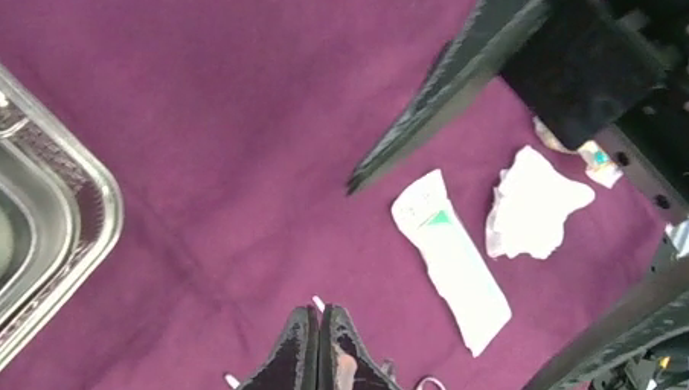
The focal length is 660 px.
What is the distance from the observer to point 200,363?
346 mm

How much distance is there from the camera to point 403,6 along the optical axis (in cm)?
49.4

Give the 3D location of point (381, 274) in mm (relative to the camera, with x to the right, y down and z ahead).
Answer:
(24, 53, 433)

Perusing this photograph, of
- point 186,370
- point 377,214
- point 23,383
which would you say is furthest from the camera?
point 377,214

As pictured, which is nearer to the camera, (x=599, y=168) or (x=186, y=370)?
(x=186, y=370)

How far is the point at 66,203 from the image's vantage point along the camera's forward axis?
10.77 inches

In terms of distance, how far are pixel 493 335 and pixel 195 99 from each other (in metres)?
0.274

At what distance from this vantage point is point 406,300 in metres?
0.443

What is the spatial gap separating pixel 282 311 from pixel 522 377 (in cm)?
21.8

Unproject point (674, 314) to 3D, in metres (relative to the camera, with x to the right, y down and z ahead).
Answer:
(0.088, 0.032, 0.176)

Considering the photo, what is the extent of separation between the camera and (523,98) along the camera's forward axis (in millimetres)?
241

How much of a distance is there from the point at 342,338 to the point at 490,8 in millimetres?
112

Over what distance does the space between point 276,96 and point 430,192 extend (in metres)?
0.134

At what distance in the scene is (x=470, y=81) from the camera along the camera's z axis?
19.5 centimetres

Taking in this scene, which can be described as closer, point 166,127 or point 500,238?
point 166,127

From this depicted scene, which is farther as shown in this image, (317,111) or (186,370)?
(317,111)

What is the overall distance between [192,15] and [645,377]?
0.489 metres

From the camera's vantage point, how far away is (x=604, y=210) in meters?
0.598

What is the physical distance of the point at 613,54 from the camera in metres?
0.207

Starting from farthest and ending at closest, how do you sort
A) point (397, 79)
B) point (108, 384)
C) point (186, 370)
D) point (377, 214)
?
1. point (397, 79)
2. point (377, 214)
3. point (186, 370)
4. point (108, 384)

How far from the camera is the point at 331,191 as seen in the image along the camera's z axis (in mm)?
421

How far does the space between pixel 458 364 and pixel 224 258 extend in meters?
0.194

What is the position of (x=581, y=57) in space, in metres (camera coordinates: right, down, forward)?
(0.076, -0.044, 0.215)
